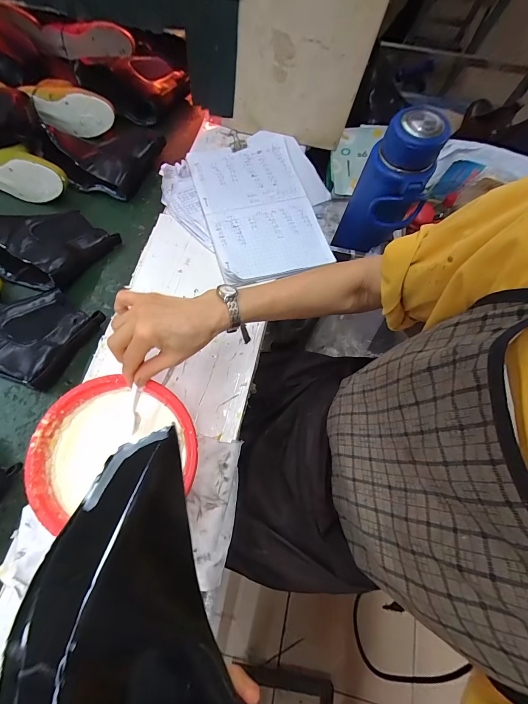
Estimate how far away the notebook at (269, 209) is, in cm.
59.7
